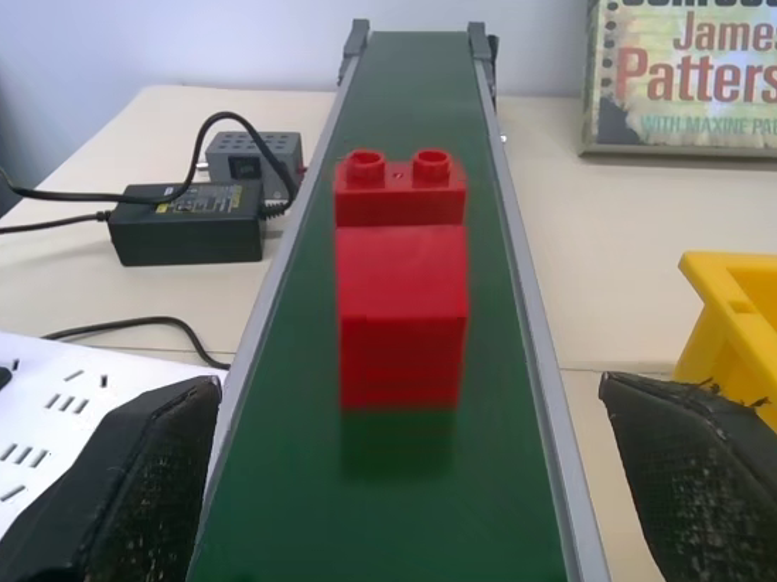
width of the power adapter at (211, 225) in scene	1.7 in
range to the power adapter at (211, 225)	12.7 in
longest extent of the power adapter at (211, 225)	3.4 in
